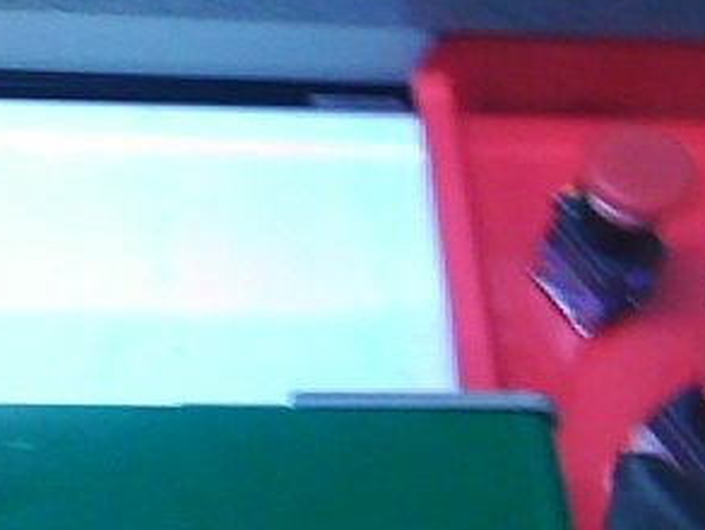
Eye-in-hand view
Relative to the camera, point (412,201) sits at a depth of 47.6 cm.
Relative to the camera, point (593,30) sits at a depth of 45.9 cm.
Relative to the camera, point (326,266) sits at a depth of 45.2 cm.
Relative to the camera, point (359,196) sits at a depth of 47.4 cm.
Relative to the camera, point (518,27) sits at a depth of 45.5 cm.
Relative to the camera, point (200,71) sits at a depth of 49.0 cm.
